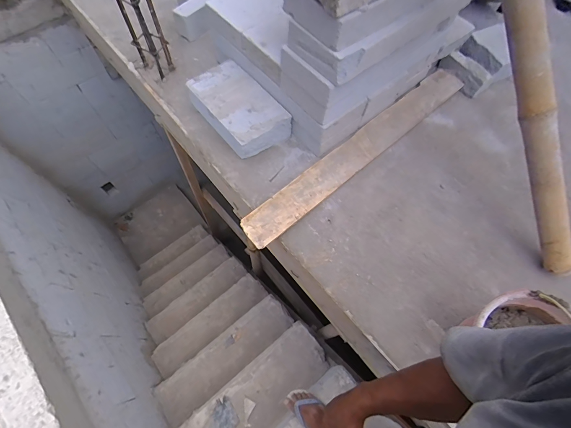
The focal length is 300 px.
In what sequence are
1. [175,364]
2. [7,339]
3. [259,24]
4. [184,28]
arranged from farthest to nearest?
[175,364] > [184,28] > [259,24] > [7,339]

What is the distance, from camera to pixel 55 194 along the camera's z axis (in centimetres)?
230.9

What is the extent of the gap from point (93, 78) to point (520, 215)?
2.717 meters

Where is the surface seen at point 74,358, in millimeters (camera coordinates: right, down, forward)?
(-784, 536, 1108)

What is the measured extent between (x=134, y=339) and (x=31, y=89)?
70.50 inches

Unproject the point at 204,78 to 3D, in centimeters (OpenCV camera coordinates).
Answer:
(-28.9, -48.7, 106.8)

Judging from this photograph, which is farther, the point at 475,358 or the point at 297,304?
the point at 297,304

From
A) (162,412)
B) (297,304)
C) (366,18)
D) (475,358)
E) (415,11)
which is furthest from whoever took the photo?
(297,304)

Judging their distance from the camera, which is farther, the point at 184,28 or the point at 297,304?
the point at 297,304

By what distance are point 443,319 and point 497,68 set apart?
104.6 centimetres

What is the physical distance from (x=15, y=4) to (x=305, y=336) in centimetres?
234.0

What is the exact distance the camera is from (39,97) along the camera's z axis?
2.073m

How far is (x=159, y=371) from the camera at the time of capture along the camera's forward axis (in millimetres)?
1836

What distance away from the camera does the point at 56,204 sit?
219.6 centimetres

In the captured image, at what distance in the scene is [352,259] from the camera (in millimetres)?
902

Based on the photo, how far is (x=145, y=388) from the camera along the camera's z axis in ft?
4.945

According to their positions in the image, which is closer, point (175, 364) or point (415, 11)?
point (415, 11)

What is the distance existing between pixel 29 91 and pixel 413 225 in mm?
2521

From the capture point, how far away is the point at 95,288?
5.868ft

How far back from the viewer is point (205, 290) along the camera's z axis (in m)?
2.303

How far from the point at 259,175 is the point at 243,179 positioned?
56 mm

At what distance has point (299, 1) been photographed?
0.706 m

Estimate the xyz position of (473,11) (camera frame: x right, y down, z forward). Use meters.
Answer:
(1.031, -1.117, 1.640)
